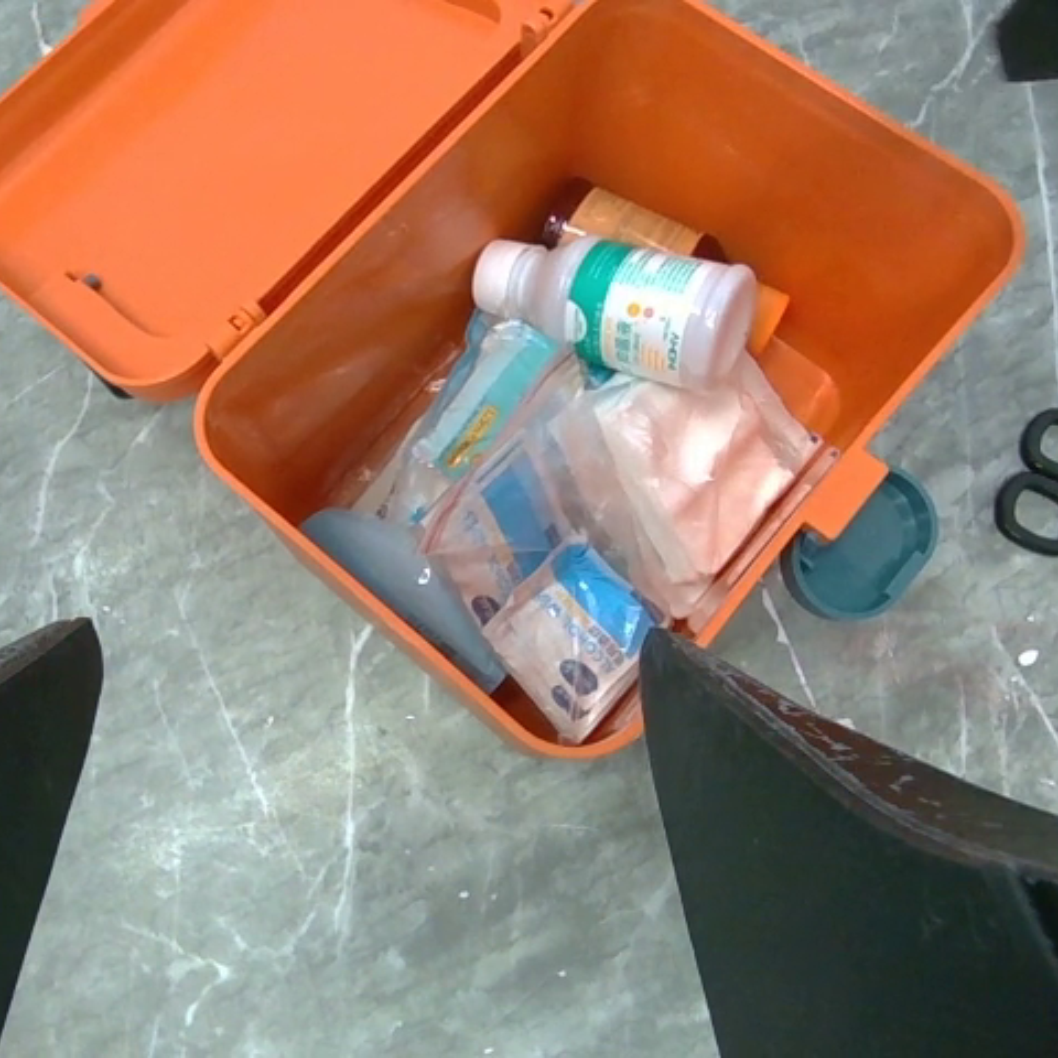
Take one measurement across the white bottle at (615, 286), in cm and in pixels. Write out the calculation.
Physical size ≈ 4.2 cm
Edges: (601, 364), (623, 244)
Size in the image = √((623 − 601)² + (364 − 244)²) = 122 px
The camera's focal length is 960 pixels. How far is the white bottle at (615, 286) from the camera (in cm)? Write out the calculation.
Distance = focal length × physical size ÷ size in the image = 960 × 4.2 ÷ 122 = 33.0 cm
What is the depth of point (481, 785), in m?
0.364
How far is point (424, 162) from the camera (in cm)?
29.4
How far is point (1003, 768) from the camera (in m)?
0.353
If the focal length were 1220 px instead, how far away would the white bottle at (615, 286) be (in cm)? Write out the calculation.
Distance = focal length × physical size ÷ size in the image = 1220 × 4.2 ÷ 122 = 42.0 cm
